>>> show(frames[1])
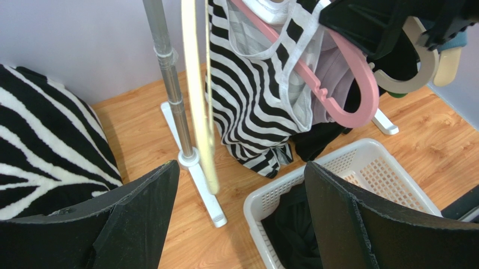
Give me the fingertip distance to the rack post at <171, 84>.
10.3 in

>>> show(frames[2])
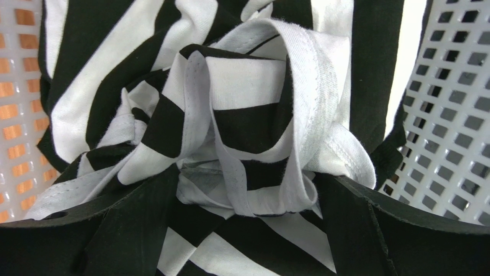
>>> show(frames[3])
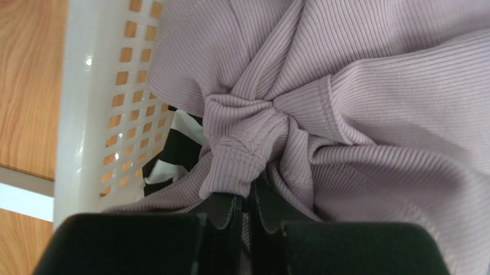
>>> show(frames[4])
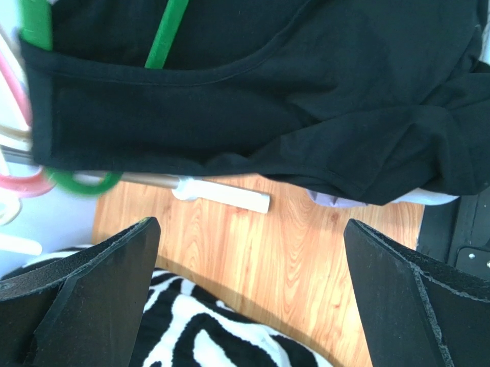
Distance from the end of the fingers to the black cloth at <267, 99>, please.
5.9 in

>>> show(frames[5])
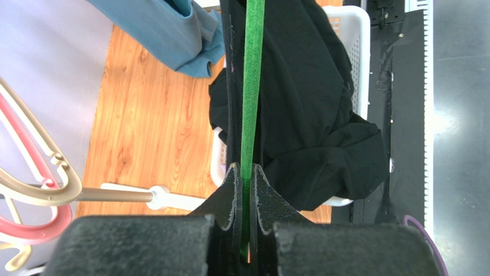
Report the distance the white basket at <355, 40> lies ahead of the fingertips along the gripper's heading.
13.7 in

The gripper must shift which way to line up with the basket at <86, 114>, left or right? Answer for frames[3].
left

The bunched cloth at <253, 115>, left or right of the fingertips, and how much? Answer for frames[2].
0.1 in to the right

